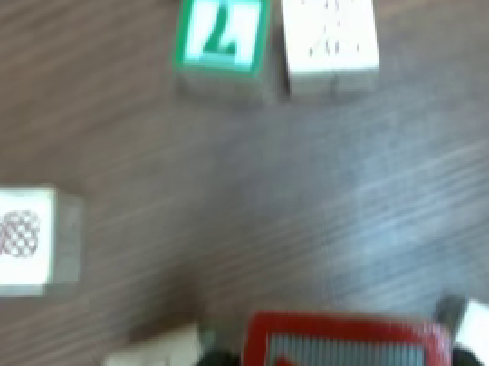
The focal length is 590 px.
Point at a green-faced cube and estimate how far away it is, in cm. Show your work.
Position in the image: (221, 66)
Opposite edges: (176, 43), (265, 43)
Size in pixels = 265 - 176 = 89 px
Actual size ≈ 2.9 cm
Depth = focal length × actual size / size in pixels = 590 × 2.9 / 89 = 19.2 cm
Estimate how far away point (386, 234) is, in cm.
21.7
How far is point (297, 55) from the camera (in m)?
0.20
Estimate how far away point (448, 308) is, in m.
0.21
